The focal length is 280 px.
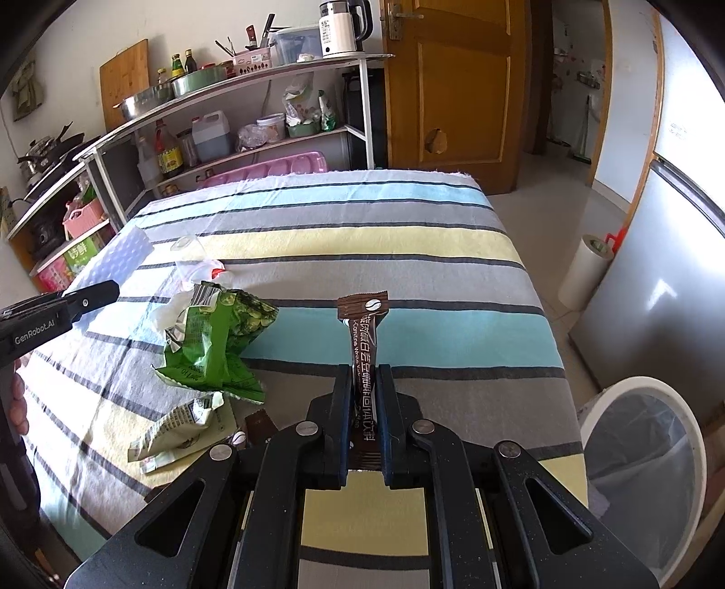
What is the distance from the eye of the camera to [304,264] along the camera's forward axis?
227 mm

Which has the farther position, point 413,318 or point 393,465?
point 413,318

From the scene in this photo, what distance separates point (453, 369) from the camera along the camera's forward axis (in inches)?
5.99

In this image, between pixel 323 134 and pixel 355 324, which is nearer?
pixel 355 324

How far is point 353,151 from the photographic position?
118.9cm

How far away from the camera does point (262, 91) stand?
0.959m

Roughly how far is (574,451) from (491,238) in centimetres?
19.5

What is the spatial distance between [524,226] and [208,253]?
1353 mm

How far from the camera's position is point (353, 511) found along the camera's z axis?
0.342 feet

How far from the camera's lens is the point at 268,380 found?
6.14 inches

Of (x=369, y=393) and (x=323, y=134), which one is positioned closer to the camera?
(x=369, y=393)

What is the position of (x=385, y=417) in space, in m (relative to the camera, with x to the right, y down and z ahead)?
(0.008, 0.037, 0.085)

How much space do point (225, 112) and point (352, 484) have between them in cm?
142.4

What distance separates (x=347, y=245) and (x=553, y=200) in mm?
1801

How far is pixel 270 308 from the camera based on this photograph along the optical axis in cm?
16.1

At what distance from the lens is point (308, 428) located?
0.078 metres

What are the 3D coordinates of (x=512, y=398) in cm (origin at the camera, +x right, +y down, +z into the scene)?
(8.6, 5.3, 13.5)
